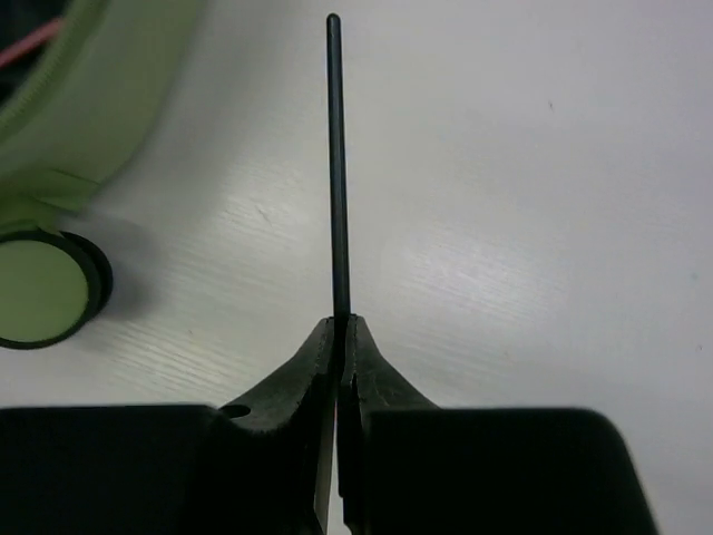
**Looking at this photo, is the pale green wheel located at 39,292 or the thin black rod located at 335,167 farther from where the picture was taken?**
The thin black rod is further.

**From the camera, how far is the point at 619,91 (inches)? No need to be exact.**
About 11 in from the camera.

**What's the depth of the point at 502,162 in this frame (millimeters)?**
267 mm, roughly.

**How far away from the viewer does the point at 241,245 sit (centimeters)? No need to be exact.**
Roughly 25 cm.

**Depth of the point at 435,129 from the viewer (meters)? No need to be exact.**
I'd estimate 0.26 m.

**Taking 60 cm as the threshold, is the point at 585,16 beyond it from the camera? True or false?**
false

